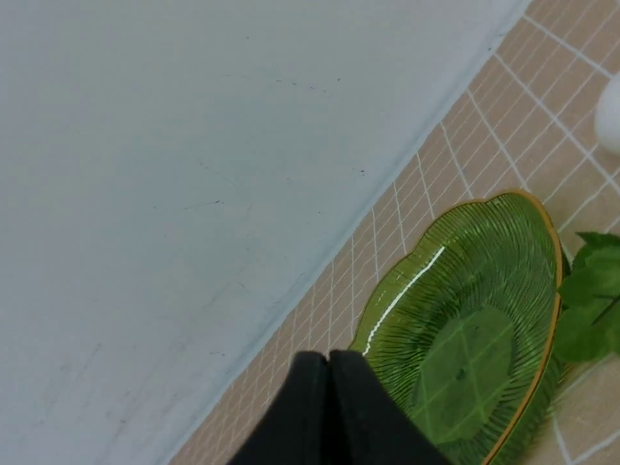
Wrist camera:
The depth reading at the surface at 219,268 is 34.6 inches.
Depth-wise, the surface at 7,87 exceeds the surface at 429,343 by 9.5 inches.
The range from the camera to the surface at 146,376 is 38.3 inches.
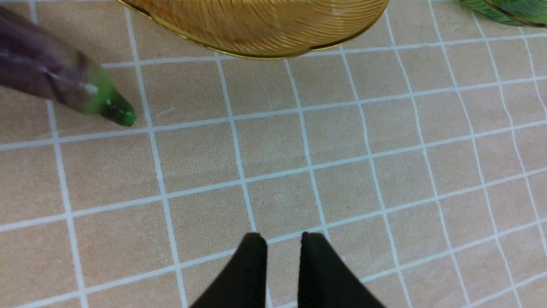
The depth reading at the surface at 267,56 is 9.5 inches.
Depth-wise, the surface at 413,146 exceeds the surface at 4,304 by 4.7 inches.
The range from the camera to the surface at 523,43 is 15.3 inches.
